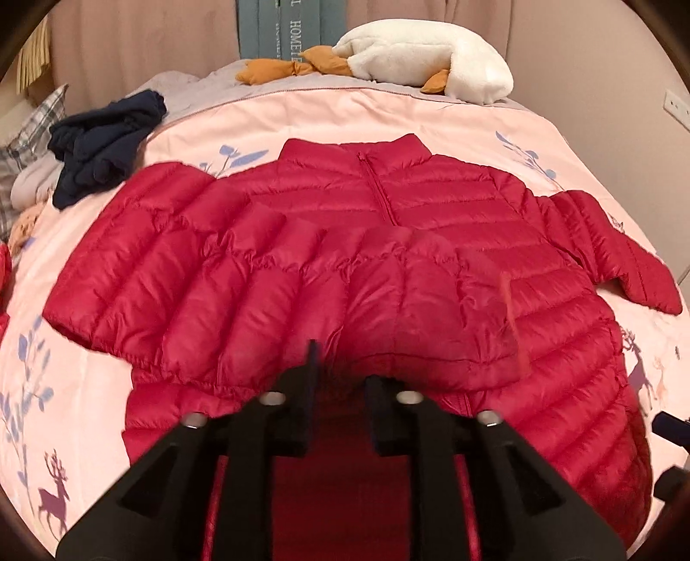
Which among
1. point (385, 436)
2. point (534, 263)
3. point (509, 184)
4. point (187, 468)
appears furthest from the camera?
point (509, 184)

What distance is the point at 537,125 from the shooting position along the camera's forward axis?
17.98 inches

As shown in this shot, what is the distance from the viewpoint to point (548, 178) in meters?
0.363

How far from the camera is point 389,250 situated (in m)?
0.145

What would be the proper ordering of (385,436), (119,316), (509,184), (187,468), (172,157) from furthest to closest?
(172,157) → (509,184) → (119,316) → (385,436) → (187,468)

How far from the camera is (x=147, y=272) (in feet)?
0.365

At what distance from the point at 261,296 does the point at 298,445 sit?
0.286ft

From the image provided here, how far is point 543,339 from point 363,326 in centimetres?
14.0

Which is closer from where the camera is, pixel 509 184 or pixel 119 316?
pixel 119 316

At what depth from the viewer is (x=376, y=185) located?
264 millimetres

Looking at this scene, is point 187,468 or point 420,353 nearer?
point 187,468

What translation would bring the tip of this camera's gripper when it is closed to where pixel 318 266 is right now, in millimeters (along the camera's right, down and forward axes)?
(-14, -43, 17)

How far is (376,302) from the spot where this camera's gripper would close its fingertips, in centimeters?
3.0

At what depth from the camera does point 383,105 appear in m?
0.418

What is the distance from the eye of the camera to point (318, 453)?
112 millimetres

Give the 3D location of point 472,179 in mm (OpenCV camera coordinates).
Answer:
(153, -120, 273)

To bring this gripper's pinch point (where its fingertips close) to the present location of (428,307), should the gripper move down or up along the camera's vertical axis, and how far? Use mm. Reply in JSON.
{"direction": "up", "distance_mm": 23}

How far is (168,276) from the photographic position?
0.387 ft

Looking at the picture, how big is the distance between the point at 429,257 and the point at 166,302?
14.4 cm

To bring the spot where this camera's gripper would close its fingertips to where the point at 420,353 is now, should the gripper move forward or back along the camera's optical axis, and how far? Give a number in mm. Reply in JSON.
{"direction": "back", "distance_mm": 26}

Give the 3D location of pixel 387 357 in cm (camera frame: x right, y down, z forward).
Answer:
(1.8, 3.1, 10.4)

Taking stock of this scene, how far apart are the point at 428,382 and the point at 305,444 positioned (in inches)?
2.44

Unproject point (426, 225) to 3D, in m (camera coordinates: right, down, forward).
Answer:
(0.075, -0.050, 0.227)

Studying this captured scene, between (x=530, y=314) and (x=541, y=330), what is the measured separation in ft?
0.051

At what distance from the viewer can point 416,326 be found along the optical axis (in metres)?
0.110

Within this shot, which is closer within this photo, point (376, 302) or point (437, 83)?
point (376, 302)

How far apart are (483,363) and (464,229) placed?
0.149m
